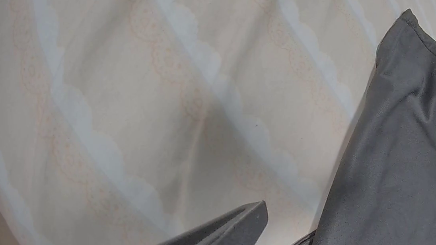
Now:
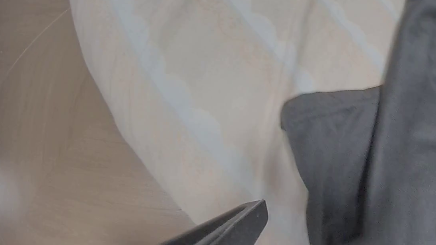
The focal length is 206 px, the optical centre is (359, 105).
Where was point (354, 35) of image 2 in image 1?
[279, 170]
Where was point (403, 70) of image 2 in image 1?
[344, 207]
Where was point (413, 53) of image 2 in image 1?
[362, 174]
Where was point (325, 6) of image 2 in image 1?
[235, 130]
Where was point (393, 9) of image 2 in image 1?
[348, 99]
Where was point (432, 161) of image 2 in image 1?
out of view
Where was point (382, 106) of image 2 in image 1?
out of view
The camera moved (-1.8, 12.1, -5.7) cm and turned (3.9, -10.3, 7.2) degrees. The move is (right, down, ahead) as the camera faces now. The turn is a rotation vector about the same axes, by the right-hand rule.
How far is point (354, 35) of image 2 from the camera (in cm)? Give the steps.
Same point in image 1: (279, 170)
Lens distortion: too large to triangulate
Depth ≈ 18.7 cm
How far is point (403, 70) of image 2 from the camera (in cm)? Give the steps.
Same point in image 1: (344, 207)
Lens distortion: too large to triangulate
Depth ≈ 19.7 cm
